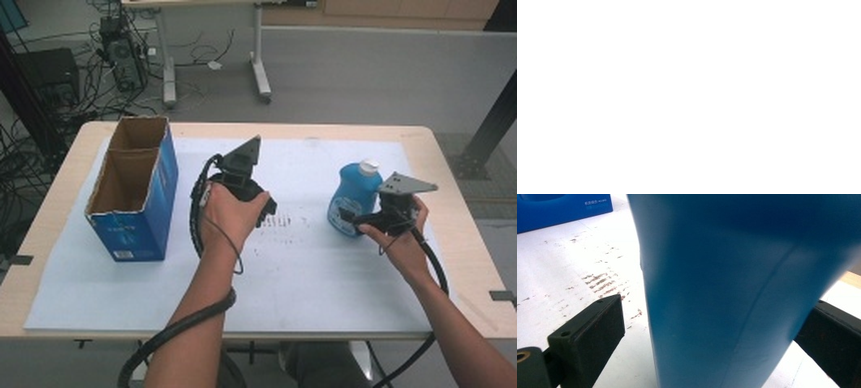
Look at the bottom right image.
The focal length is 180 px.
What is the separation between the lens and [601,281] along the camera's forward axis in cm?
23.4

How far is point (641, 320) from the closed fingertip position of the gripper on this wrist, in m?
0.104

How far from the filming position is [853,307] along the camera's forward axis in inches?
9.13

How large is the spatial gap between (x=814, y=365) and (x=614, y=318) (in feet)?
0.619

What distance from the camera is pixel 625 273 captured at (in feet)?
0.817

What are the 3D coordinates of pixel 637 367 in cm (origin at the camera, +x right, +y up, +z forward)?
(-4.5, -6.9, 15.5)

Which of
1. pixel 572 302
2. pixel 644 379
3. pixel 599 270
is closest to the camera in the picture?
pixel 644 379

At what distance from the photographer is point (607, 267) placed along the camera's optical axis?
0.257 m

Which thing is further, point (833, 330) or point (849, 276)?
point (849, 276)

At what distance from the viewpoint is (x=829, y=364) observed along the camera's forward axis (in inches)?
2.80

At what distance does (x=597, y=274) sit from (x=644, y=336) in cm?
12.5

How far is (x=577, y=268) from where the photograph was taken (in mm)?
249

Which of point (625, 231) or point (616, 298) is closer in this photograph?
point (616, 298)

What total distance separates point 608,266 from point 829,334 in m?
0.262

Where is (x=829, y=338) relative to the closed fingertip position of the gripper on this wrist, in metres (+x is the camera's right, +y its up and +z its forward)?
(0.048, -0.013, -0.042)

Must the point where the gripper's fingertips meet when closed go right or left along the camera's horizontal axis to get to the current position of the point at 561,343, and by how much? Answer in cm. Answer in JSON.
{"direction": "left", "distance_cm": 4.9}

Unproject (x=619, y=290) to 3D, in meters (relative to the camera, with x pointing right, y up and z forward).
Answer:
(-0.088, 0.000, 0.224)

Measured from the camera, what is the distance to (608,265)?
0.261m

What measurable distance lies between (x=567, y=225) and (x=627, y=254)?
16.7 centimetres

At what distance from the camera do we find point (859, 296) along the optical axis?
0.248 meters

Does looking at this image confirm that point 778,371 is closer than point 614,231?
Yes

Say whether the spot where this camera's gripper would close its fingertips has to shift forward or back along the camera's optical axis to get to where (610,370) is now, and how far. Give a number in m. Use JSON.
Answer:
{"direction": "forward", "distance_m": 0.039}

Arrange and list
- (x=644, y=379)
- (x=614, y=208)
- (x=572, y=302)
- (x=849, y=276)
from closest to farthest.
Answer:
(x=644, y=379) < (x=572, y=302) < (x=849, y=276) < (x=614, y=208)

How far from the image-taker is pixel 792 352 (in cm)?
17.7

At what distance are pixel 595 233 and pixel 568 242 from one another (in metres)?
0.048

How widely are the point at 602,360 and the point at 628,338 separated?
0.107 metres

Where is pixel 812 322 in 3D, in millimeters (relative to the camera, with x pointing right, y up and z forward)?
(55, -14, 77)
